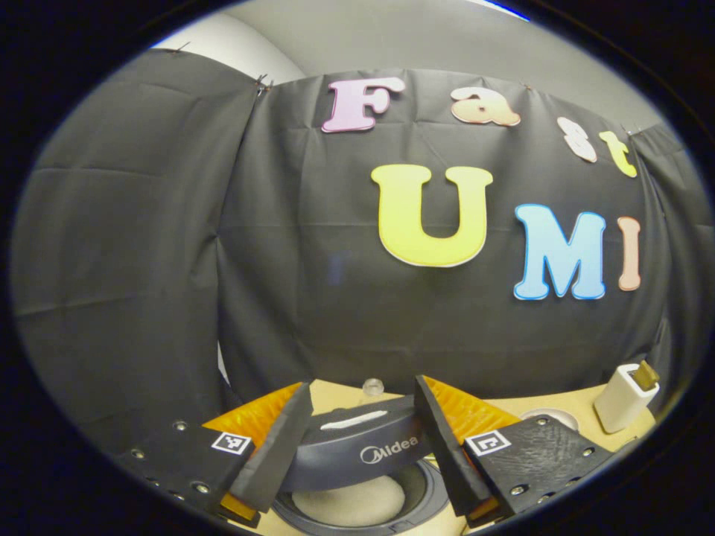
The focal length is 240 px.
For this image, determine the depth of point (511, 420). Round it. ~7 centimetres
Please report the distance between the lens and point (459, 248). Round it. ~59 centimetres
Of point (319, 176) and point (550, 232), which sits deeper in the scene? Point (319, 176)
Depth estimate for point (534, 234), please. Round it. ~55 centimetres
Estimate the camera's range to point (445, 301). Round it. ~62 centimetres
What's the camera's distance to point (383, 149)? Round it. ~66 centimetres
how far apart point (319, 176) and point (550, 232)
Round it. ~75 centimetres
